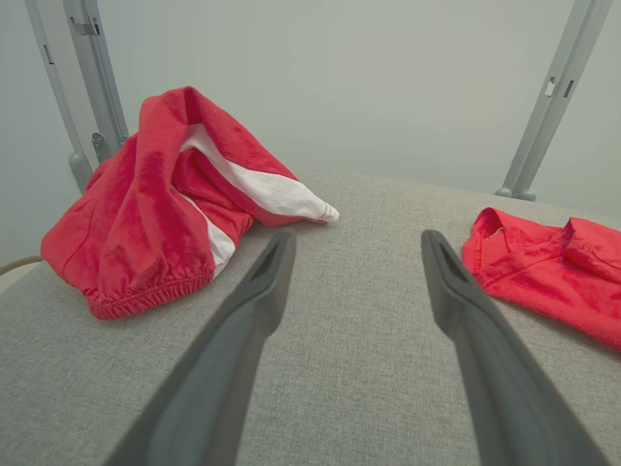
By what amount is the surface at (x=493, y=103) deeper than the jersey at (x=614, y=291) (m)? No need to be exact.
0.36
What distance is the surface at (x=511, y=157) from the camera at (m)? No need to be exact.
0.63
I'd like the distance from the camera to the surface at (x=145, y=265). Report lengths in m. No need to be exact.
0.21
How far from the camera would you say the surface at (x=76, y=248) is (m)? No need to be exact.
0.23
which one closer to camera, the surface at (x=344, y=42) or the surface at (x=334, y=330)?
surface at (x=334, y=330)
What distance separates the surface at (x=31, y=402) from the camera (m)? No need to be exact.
0.19
